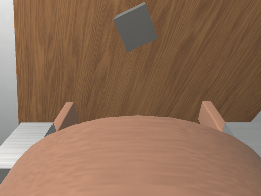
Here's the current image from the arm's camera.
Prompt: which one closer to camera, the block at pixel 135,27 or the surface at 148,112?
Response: the block at pixel 135,27

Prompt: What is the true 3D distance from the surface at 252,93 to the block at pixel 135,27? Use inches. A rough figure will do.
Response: approx. 13 in

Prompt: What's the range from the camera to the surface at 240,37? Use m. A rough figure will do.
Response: approx. 0.35 m

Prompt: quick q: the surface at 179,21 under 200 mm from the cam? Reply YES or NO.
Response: NO

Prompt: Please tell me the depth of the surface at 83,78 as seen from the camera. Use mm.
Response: approx. 402 mm

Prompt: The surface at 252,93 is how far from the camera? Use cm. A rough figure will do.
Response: approx. 41 cm

